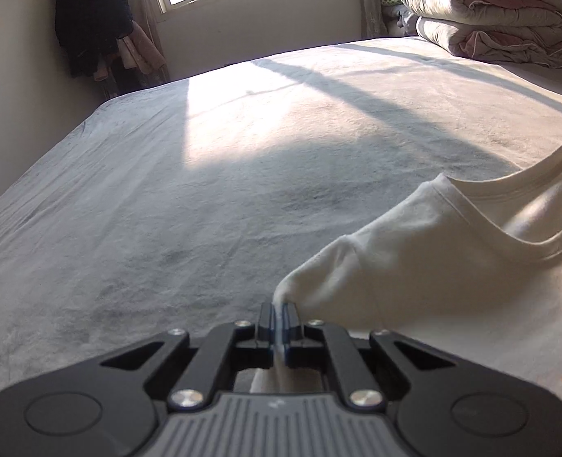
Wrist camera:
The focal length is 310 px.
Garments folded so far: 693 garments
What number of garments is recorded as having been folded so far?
693 garments
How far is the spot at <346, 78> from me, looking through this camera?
~59.2 cm.
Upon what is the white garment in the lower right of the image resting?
On the bed
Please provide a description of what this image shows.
A black gripper is positioned at a white garment lying on a broad, pale fabric-covered bed, with patches of sunlight across the surface, folded bedding at the far right and dark clothing hanging at the far left.
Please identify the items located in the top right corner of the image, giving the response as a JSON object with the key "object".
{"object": "folded bedding"}
